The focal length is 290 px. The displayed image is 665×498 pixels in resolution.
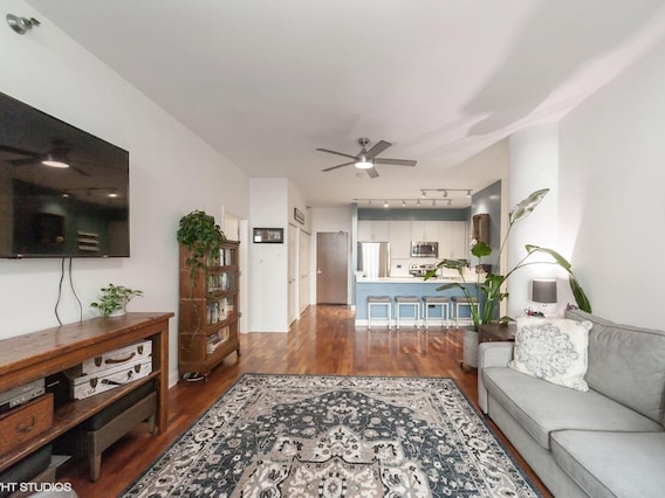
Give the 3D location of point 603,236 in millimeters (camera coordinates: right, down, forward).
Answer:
(2306, -106, 2336)

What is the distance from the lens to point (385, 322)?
5600mm

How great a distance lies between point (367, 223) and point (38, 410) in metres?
6.77

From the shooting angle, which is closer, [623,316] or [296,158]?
[623,316]

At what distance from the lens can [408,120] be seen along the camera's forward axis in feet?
9.75

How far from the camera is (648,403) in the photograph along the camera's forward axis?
1.52 metres

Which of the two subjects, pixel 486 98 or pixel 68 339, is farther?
pixel 486 98

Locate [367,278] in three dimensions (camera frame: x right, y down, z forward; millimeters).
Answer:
(692, 575, 5617)

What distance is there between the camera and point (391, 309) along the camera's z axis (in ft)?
18.5

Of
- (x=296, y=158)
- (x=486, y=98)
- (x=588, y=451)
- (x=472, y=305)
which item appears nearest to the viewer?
(x=588, y=451)

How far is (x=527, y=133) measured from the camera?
306 centimetres

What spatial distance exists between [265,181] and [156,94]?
8.53 ft

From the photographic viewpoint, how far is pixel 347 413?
2.43 m

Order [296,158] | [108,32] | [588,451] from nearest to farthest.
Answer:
[588,451] < [108,32] < [296,158]

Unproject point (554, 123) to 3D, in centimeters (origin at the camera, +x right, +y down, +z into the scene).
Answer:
(234, -132, 292)

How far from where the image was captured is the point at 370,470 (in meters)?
1.77

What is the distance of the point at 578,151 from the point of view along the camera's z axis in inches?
103

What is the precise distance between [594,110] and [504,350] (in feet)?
7.38

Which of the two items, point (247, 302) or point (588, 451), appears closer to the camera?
point (588, 451)

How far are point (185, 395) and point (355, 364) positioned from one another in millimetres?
1830

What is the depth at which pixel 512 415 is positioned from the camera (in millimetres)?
1832

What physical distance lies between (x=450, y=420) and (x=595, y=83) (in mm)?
3032

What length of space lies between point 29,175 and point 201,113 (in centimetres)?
169
